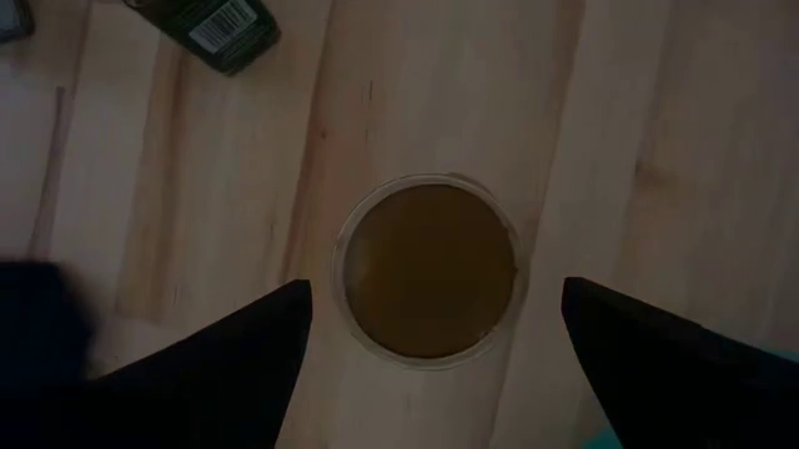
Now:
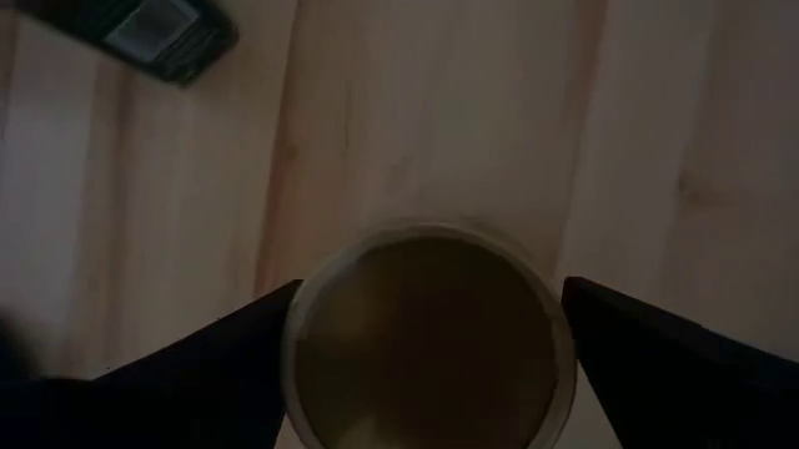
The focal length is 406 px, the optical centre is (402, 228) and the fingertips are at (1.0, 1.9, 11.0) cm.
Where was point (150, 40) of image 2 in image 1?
[217, 35]
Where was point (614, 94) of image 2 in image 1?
[587, 91]
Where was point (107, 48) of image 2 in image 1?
[186, 41]
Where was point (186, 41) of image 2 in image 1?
[243, 37]
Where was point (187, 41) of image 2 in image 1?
[244, 37]
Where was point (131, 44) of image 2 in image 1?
[203, 38]
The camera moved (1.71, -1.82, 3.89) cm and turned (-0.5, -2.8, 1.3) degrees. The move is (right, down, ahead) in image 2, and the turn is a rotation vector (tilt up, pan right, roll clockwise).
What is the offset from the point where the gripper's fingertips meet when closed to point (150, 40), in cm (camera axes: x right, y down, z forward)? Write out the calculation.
In image 1: (217, 35)
Lens distortion: small
Corrected for the turn = (217, 35) rotated by (0.5, 2.8, -1.3) degrees = (236, 39)
Shift in x = 236 - 150 = 86 px
Pixels from centre = 236 - 402 = -166 px
Depth = (focal length * move right - pixels from centre * move ahead) / shift = (406 * 1.71 - (-166) * 3.89) / 86 = (694.26 - (-645.74)) / 86 = 1340 / 86 = 15.6 cm
Right of the camera = (x - centre x) * depth / focal length = (150 - 402) * 15.6 / 406 = -9.7 cm
Down from the camera = (y - centre y) * depth / focal length = (40 - 228) * 15.6 / 406 = -7.2 cm
From the fingertips = (right, down, depth) - fingertips = (-9.7, -7.2, 15.6) - (1.0, 1.9, 11.0) = (-10.7, -9.1, 4.6) cm
Between the fingers? no
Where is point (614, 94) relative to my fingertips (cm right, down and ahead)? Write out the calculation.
In image 1: (587, 91)
Lens distortion: small, but the parallax is too slight for a reliable depth
Depth by eye: about 18.2 cm
Right of the camera = (x - centre x) * depth / focal length = (614 - 402) * 18.2 / 406 = 9.5 cm
Down from the camera = (y - centre y) * depth / focal length = (94 - 228) * 18.2 / 406 = -6.0 cm
From the fingertips = (right, down, depth) - fingertips = (9.5, -6.0, 18.2) - (1.0, 1.9, 11.0) = (8.5, -7.9, 7.2) cm
Between the fingers? no
